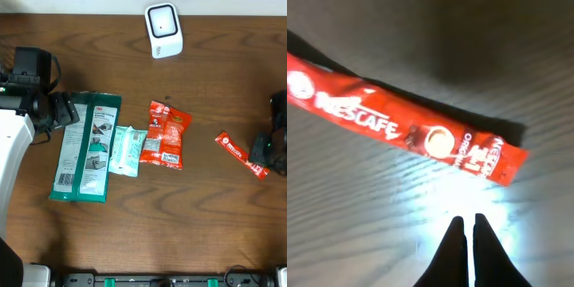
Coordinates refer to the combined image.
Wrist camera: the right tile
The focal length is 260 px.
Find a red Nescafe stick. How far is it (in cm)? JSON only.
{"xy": [386, 124], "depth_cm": 15.0}
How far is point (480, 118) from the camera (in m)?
0.158
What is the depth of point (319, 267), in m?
0.194
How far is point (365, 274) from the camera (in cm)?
19.6
